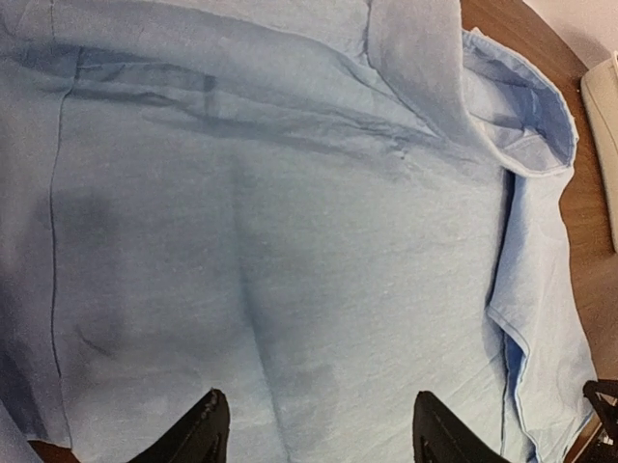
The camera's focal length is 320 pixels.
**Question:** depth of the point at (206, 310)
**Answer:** 115 millimetres

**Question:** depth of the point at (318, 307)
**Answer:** 135 millimetres

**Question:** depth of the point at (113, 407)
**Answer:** 97 millimetres

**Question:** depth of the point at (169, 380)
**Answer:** 107 millimetres

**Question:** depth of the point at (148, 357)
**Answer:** 105 millimetres

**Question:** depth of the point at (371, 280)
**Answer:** 148 millimetres

